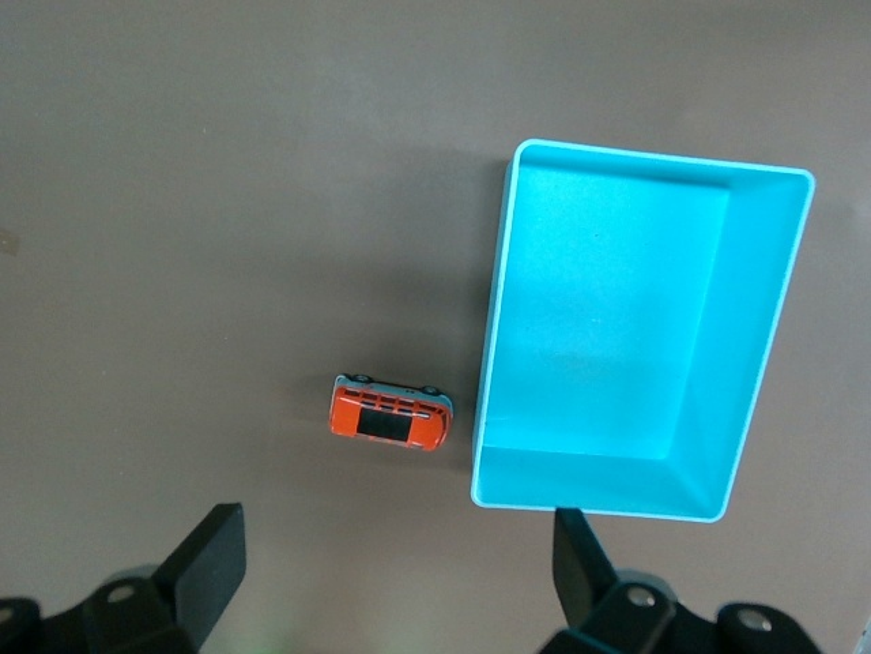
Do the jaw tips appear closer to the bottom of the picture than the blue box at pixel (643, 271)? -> Yes.
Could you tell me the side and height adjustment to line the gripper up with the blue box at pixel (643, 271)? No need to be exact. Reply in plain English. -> Move 218 mm to the right and 74 mm up to align with the blue box.
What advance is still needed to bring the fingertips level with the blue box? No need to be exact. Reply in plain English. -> Around 370 mm forward.
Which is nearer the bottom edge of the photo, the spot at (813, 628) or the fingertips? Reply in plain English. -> The spot at (813, 628) is closer to the bottom edge than the fingertips.
